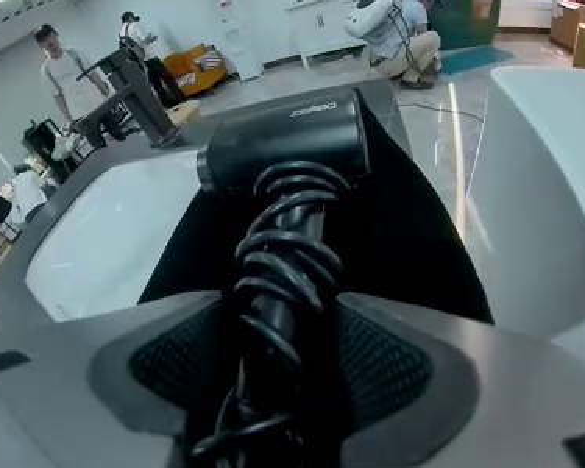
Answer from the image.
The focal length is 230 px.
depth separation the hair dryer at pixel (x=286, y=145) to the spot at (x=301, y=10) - 1.70 meters
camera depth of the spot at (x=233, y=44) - 2.45 meters
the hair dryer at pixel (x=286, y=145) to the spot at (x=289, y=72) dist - 3.12 meters
